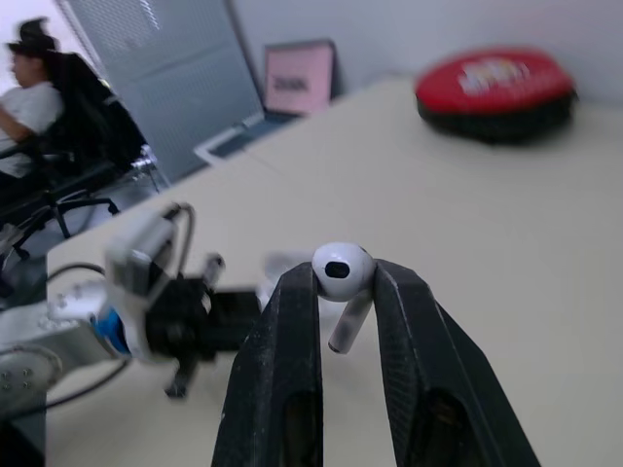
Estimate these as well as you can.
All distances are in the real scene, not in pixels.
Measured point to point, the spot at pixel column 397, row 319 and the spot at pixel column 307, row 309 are 1.8 cm apart.
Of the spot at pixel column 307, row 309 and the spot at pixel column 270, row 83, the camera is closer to the spot at pixel column 307, row 309.
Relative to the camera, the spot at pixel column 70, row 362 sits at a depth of 28.6 cm.
